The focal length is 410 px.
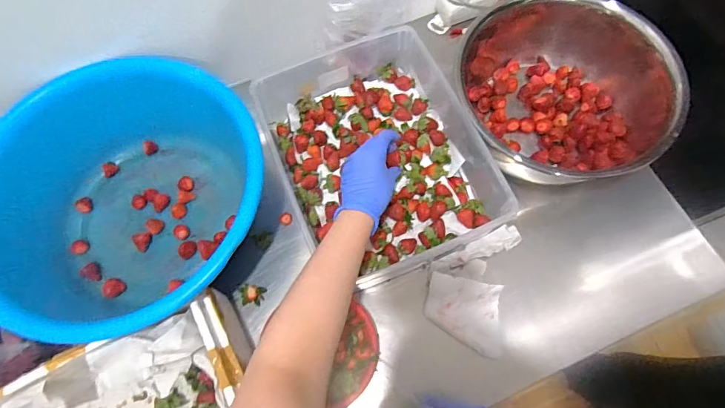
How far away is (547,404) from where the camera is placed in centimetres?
116.4

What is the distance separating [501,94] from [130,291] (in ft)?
2.27

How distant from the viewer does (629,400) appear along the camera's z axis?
1.03m

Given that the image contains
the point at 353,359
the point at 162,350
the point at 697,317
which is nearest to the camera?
the point at 162,350

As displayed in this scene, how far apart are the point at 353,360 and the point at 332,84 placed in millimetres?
438

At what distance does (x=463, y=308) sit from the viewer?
0.61 meters

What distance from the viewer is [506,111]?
754mm

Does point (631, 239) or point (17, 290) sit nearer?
point (17, 290)

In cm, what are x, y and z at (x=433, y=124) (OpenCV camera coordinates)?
(11.8, -13.2, 68.8)

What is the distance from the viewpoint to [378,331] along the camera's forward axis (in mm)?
622

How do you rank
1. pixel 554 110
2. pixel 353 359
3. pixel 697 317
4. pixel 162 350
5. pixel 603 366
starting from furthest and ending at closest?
pixel 697 317
pixel 603 366
pixel 554 110
pixel 353 359
pixel 162 350

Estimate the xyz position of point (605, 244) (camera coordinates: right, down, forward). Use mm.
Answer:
(412, 69, 702)

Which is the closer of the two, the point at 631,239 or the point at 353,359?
the point at 353,359

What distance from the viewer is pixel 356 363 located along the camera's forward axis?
1.815 feet

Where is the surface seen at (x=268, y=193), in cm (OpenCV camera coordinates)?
(-15.1, -1.6, 66.5)

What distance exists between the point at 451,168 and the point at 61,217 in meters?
0.62

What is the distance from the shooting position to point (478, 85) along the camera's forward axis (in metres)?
0.72

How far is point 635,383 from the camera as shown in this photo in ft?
3.33

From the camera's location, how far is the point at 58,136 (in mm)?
630

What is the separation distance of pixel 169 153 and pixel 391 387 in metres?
0.54

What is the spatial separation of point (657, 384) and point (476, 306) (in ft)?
2.28

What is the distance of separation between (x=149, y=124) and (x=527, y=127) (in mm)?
653

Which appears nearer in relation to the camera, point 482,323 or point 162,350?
point 162,350
